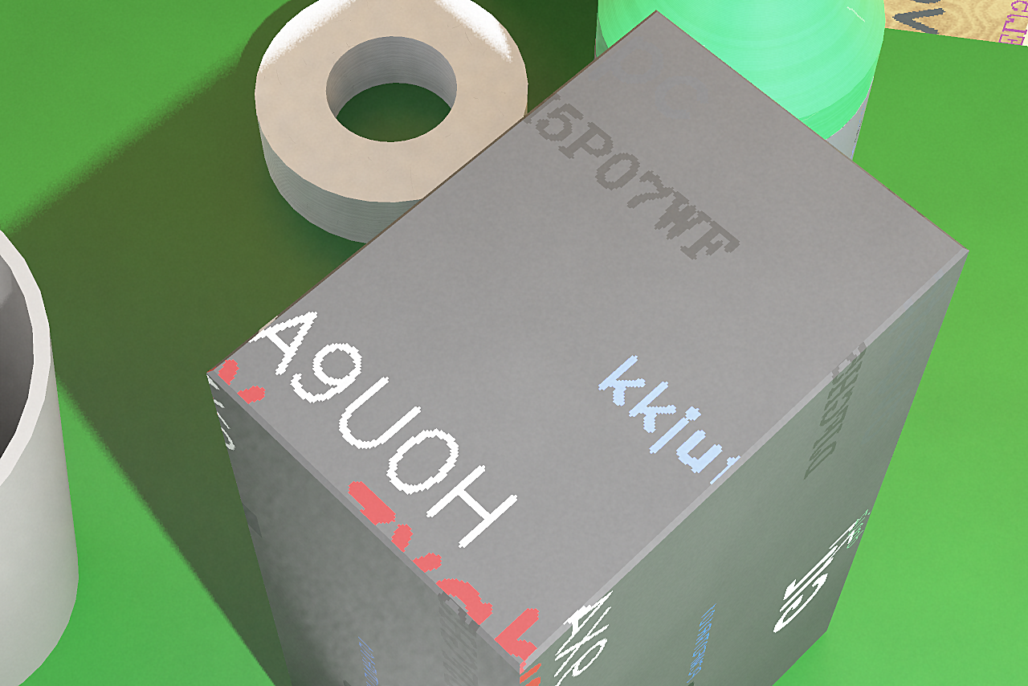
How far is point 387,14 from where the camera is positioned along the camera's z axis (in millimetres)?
499

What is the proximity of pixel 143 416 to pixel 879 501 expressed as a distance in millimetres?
170

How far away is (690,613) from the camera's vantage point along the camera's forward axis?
0.323 m

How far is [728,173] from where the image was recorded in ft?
1.011

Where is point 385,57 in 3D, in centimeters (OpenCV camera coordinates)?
(-3.2, -7.2, 50.2)

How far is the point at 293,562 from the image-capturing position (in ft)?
1.084

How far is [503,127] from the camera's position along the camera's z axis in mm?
482

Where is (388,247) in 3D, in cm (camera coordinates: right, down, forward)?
(-1.9, -1.4, 30.1)

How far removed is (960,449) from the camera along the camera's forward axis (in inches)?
18.13

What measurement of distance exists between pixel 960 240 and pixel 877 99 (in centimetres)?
4.6

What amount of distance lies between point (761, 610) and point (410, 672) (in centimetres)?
7.9

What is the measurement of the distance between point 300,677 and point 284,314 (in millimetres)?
121

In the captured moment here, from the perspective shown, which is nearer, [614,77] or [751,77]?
[614,77]

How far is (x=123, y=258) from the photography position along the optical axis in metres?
0.486

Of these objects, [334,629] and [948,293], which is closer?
[948,293]

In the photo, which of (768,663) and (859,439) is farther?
(768,663)

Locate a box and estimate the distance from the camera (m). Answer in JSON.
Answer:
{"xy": [591, 397], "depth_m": 0.289}

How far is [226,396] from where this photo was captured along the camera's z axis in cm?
29.2
